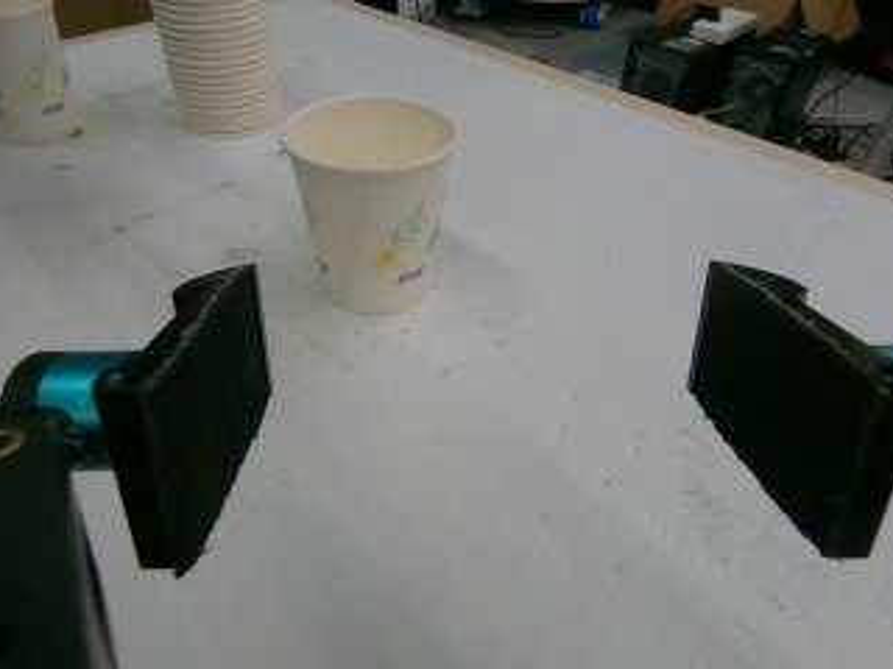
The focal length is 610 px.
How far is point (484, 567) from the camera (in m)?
0.198
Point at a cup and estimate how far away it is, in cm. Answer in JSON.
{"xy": [372, 202], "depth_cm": 23.7}
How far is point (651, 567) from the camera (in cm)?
20.0
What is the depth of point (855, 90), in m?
2.181
